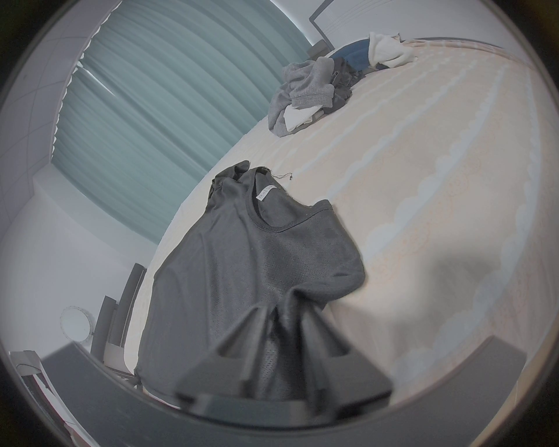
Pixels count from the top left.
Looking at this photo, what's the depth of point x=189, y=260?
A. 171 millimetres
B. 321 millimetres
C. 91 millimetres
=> B.
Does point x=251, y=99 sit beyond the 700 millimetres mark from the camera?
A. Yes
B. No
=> A.
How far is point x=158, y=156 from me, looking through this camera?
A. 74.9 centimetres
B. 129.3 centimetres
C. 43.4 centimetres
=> B.
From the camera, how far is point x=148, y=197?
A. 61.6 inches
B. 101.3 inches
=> A.
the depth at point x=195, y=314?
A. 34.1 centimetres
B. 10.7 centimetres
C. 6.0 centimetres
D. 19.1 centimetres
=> D.
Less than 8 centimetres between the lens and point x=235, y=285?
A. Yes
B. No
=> B.
